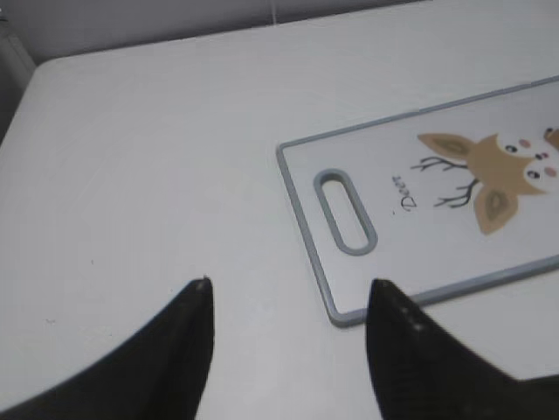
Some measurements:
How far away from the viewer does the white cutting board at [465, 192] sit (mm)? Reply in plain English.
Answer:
Relative to the camera, the white cutting board at [465, 192] sits at a depth of 434 millimeters.
